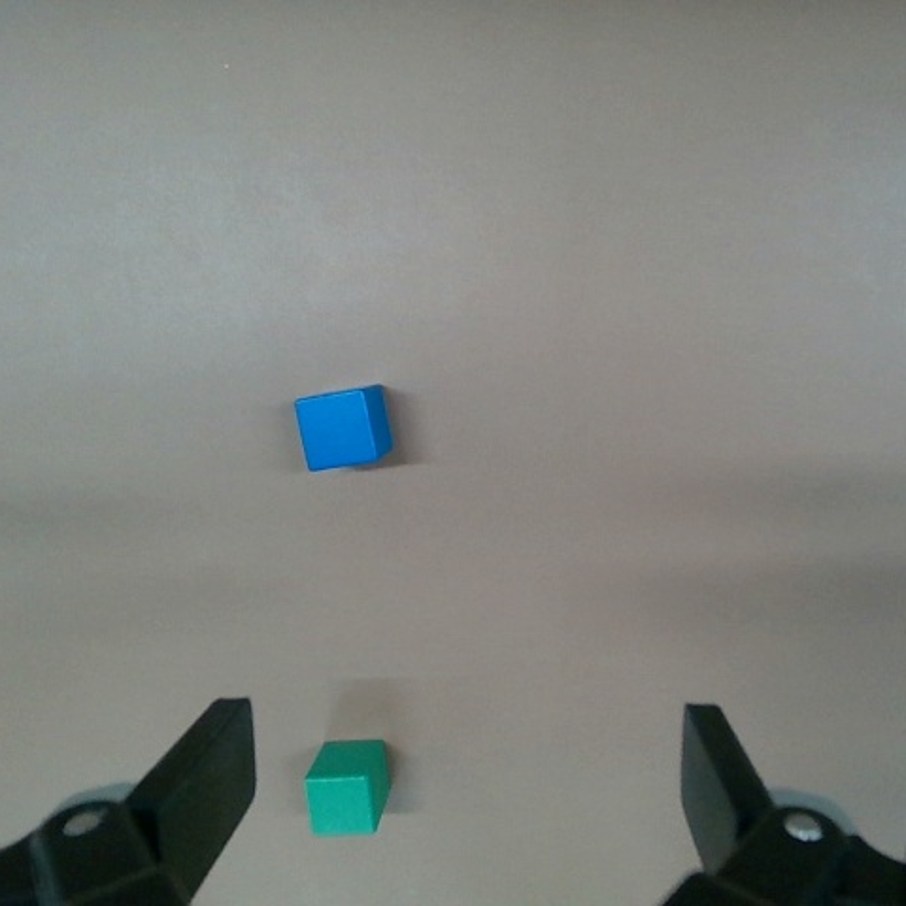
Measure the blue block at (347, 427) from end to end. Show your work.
True size ≈ 6.0 cm
Opposite edges: (300, 436), (387, 421)
Apparent size = sqrt((387 - 300)^2 + (436 - 421)^2) = 88 px
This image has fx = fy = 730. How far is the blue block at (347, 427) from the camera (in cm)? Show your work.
Distance from the camera = focal length * true size / apparent size = 730 * 6.0 / 88 = 49.8 cm
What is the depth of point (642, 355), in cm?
52.3
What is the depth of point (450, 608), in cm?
56.3
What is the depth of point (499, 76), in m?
0.491
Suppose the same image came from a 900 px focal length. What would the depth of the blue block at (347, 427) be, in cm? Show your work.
Distance from the camera = focal length * true size / apparent size = 900 * 6.0 / 88 = 61.4 cm
